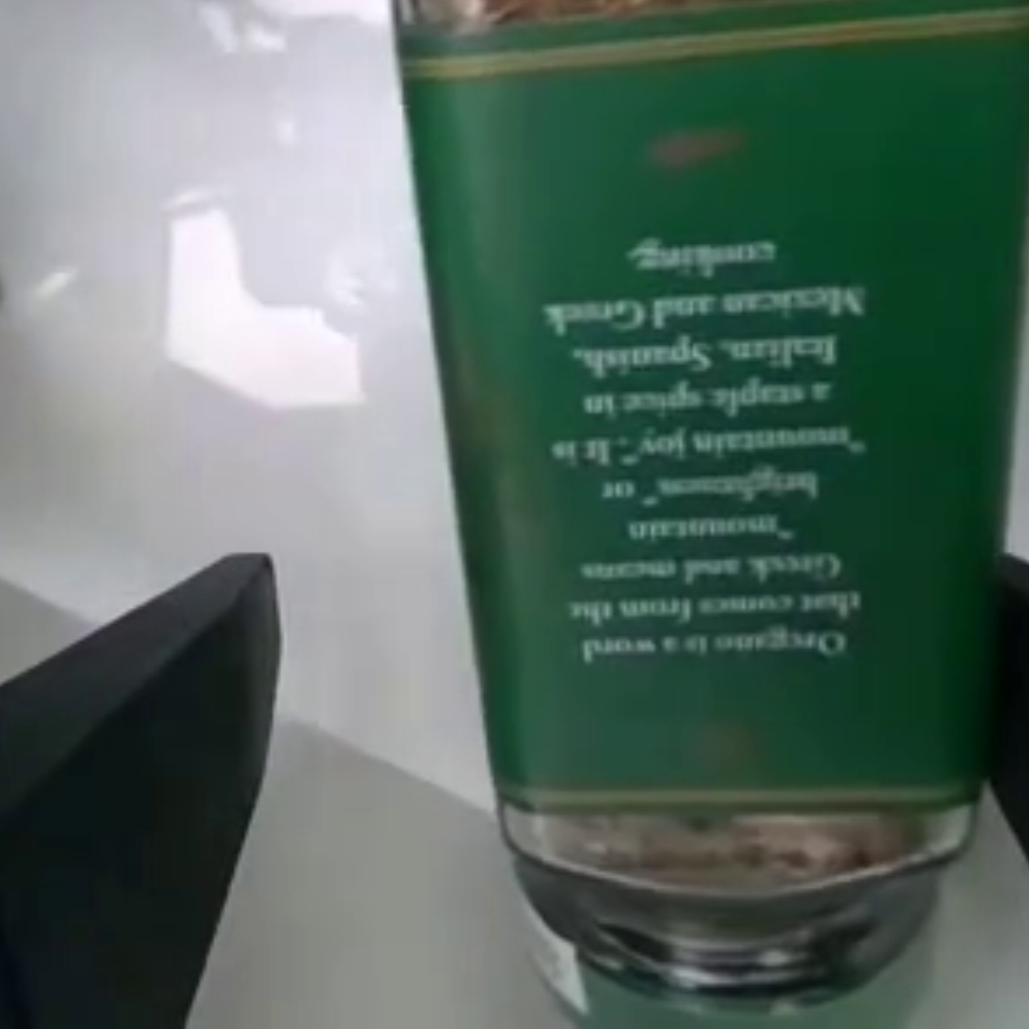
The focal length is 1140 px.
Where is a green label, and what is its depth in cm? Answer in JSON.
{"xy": [722, 187], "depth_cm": 6.8}
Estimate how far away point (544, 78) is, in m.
0.066
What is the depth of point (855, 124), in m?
0.066
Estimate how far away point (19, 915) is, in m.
0.061
